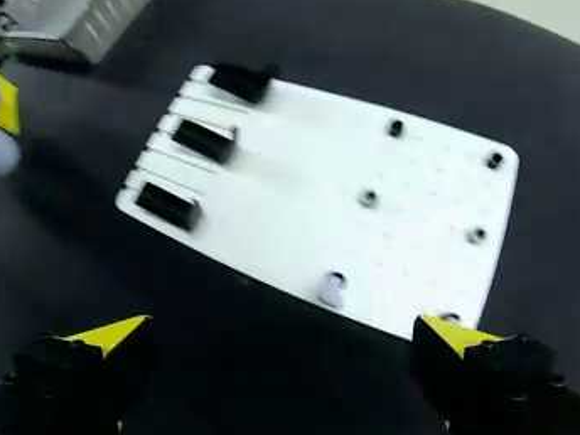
If you stretched a string from point column 429, row 258 straight to point column 321, row 412, how long would it be in m?
0.126

Out of point column 142, row 81 and point column 429, row 258, which is closer in?
point column 429, row 258

Depth reading at point column 321, row 412 in m?
0.213

Depth of point column 440, row 167 from the viewer in m?
0.243

How much deeper does point column 59, row 16 sit in the image than point column 348, row 424 in m?
0.261

